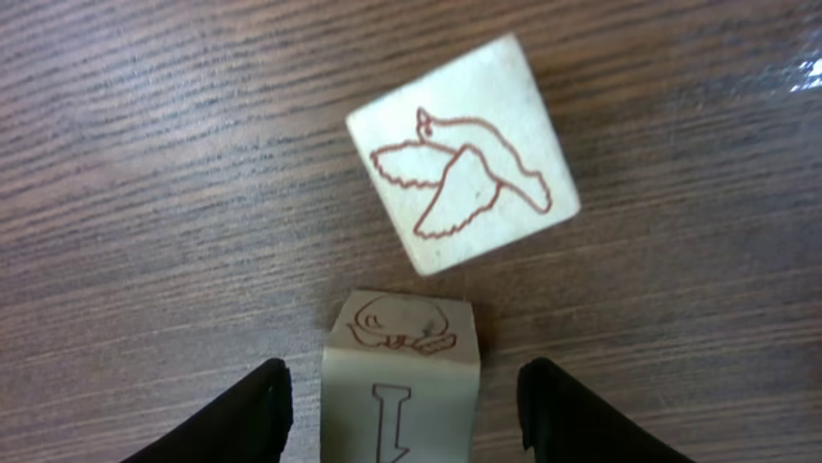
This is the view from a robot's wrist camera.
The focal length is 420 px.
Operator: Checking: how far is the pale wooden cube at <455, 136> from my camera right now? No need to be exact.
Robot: 65 mm from the camera.
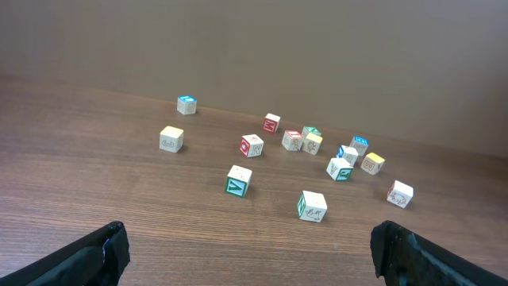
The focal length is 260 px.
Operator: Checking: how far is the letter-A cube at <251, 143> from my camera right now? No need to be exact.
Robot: 451 mm from the camera.
